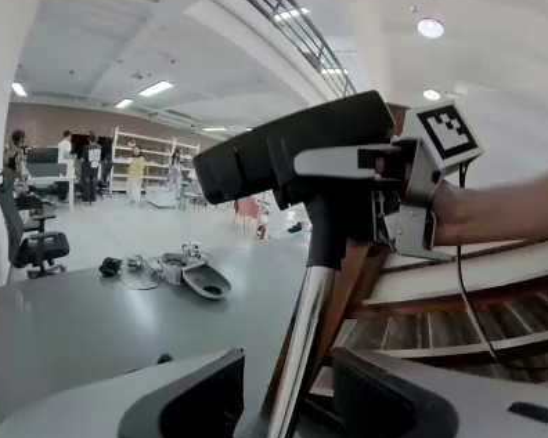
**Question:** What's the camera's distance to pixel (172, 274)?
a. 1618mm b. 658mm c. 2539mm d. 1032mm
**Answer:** a

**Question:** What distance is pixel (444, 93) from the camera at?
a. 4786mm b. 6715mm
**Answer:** a

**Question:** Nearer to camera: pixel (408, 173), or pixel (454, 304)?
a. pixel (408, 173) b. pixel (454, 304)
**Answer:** a

